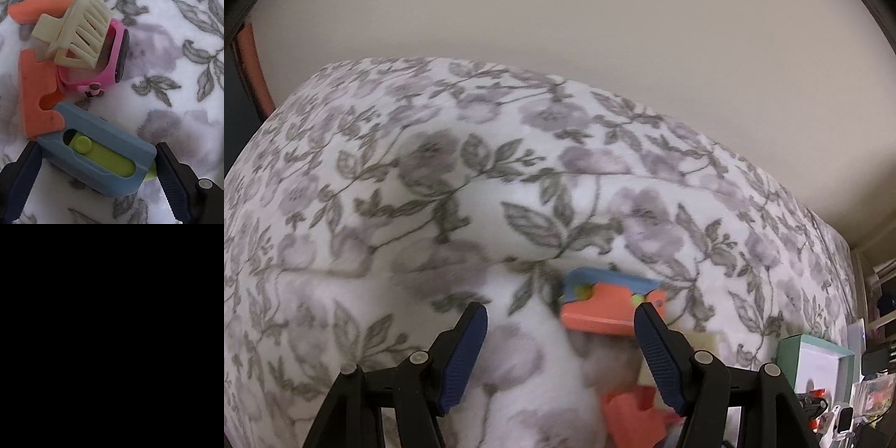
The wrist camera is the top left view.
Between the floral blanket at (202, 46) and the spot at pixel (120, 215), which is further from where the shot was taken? the floral blanket at (202, 46)
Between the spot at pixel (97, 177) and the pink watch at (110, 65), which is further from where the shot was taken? the pink watch at (110, 65)
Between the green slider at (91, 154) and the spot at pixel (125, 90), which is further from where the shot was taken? the spot at pixel (125, 90)
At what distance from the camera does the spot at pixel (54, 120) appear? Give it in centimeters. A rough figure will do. 11 cm
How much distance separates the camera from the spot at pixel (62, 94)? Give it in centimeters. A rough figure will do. 13 cm
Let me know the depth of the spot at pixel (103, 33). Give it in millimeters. 126 mm
